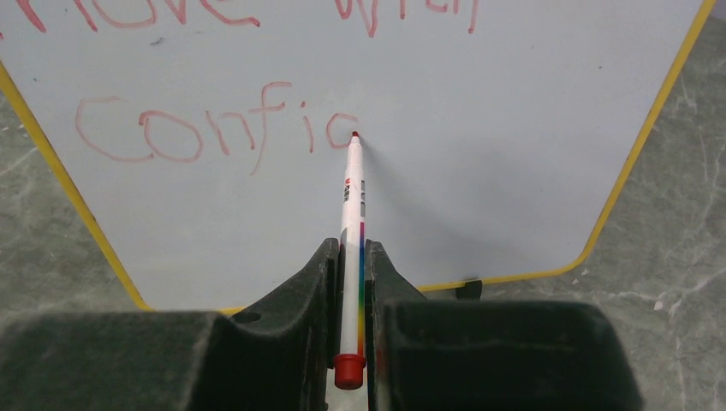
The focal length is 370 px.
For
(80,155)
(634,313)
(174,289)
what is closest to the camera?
(80,155)

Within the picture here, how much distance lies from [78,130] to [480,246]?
0.256m

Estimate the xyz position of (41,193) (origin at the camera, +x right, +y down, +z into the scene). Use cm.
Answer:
(-27.7, -0.9, 30.9)

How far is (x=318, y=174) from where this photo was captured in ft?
0.723

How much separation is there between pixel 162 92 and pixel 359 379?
0.538 ft

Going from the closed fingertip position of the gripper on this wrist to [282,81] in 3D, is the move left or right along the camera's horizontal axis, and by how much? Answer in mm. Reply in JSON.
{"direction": "left", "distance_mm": 38}

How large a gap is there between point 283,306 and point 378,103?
139 millimetres

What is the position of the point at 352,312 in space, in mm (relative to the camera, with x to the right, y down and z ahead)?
(-5, 33, 114)

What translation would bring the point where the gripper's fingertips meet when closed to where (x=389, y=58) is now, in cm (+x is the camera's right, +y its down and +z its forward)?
(1.6, -9.1, 3.4)

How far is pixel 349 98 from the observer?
19.4 centimetres

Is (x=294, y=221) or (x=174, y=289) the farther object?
(x=174, y=289)

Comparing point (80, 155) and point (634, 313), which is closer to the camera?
point (80, 155)

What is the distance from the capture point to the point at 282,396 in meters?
0.064

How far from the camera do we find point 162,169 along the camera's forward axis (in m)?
0.207

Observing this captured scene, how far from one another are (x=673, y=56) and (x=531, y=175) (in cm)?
9.5

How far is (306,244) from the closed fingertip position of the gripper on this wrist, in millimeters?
111

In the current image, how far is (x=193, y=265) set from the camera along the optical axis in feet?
0.824

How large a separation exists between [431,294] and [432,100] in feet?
0.602

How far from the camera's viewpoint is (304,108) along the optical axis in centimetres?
19.5

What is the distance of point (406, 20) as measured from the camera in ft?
0.569

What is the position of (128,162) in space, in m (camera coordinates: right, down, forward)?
(-0.132, -0.023, 0.202)

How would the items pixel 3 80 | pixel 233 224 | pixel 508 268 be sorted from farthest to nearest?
pixel 508 268, pixel 233 224, pixel 3 80

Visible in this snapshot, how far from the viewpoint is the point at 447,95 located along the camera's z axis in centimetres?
19.9

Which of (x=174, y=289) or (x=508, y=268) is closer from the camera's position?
(x=174, y=289)

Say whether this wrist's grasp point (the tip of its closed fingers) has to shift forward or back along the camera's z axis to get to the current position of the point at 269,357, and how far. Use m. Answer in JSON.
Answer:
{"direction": "back", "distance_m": 0.094}

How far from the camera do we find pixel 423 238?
0.262 m

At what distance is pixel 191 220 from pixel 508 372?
9.20 inches
